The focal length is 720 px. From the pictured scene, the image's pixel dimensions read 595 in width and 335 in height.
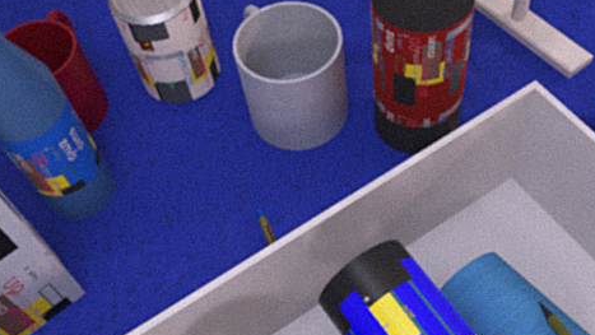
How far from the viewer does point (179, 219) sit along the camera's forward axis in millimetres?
620

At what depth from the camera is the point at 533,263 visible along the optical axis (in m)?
0.556

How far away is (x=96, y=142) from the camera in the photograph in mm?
677

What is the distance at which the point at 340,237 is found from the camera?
49.7cm

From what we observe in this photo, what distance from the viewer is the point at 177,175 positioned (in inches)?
25.43

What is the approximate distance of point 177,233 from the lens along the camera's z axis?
2.008 feet

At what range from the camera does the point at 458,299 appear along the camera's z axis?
0.479m

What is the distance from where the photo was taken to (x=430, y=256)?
22.44 inches
